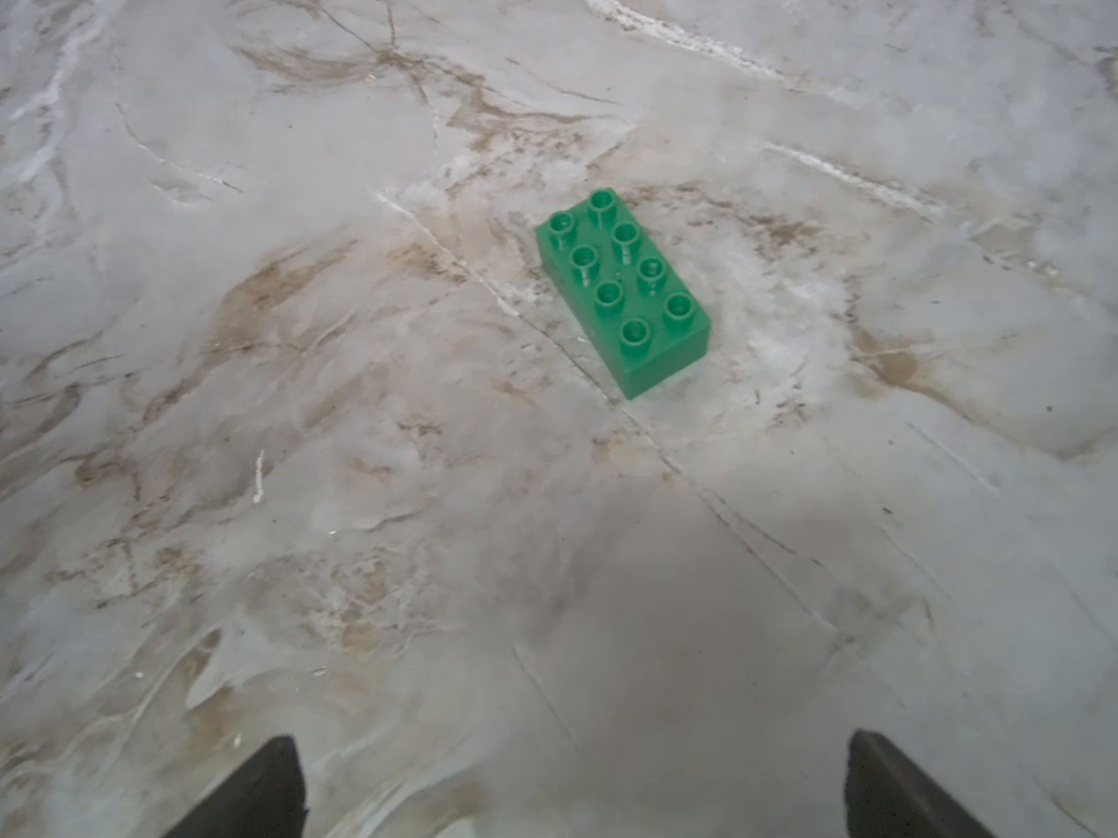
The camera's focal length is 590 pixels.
How wide is the green eight-stud brick, so I know how far to open the claw? The true width of the green eight-stud brick is 1.3 inches.
